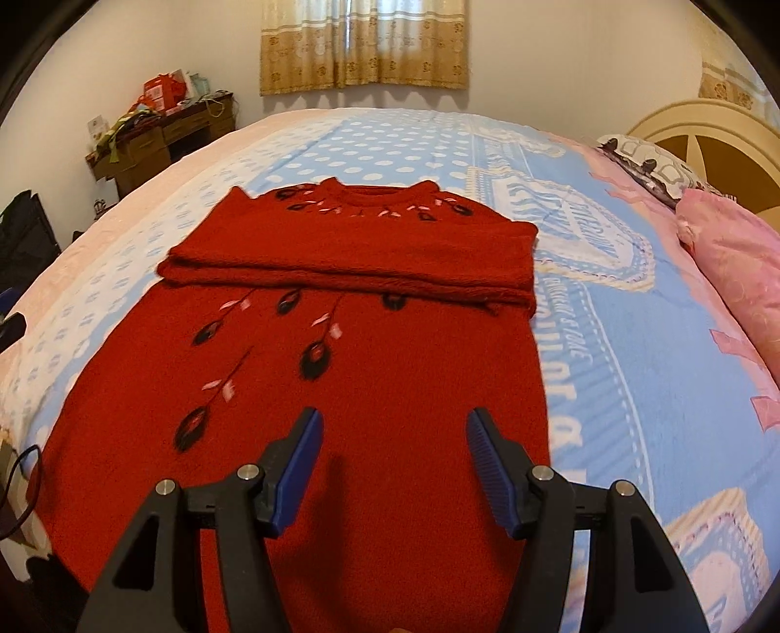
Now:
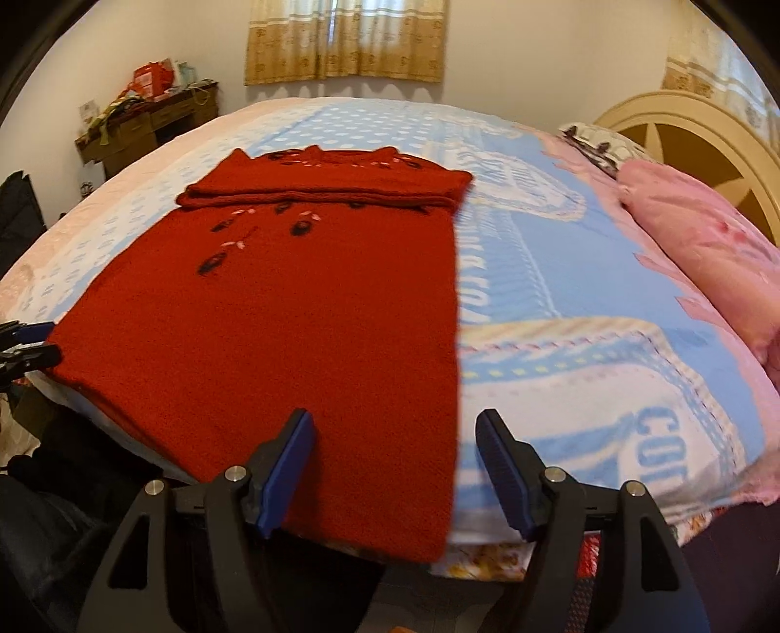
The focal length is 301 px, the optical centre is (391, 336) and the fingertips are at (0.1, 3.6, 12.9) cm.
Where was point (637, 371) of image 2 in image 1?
[712, 562]
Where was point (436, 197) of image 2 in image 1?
[506, 291]
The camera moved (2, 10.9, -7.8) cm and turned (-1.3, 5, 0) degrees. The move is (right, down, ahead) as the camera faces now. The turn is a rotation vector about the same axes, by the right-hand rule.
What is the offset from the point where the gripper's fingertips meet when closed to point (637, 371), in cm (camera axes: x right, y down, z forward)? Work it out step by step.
Match in image 1: (712, 562)
Lens distortion: too large to triangulate
Depth ≈ 14.6 cm
Right of the camera ≈ 16.1 cm
Down from the camera ≈ 2.3 cm
From the fingertips = (right, down, depth) - fingertips = (16.1, 2.3, 14.6) - (0.1, 3.6, 12.9) = (16.0, -1.3, 1.7) cm
Would closing now pinch that exact spot? no
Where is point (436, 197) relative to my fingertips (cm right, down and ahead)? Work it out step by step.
Match in image 1: (506, 291)
Lens distortion: too large to triangulate
Depth ≈ 29.8 cm
Right of the camera ≈ 4.9 cm
Down from the camera ≈ -15.0 cm
From the fingertips = (right, down, depth) - fingertips = (4.9, -15.0, 29.8) - (0.1, 3.6, 12.9) = (4.8, -18.6, 16.9) cm
Would closing now pinch that exact spot? no
